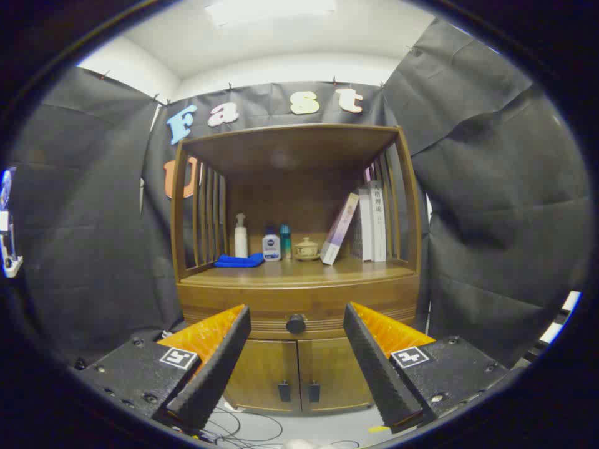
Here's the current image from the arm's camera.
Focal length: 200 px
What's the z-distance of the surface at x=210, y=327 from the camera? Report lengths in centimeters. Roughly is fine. 10 cm from the camera.
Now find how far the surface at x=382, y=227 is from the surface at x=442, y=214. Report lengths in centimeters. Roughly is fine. About 65 cm apart.
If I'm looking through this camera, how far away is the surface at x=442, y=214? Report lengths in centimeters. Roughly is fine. Approximately 91 cm.
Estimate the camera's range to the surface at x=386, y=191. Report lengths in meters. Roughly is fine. Roughly 0.55 m.
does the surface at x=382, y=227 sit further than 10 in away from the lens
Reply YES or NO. YES.
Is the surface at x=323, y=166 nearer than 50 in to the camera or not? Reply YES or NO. YES.
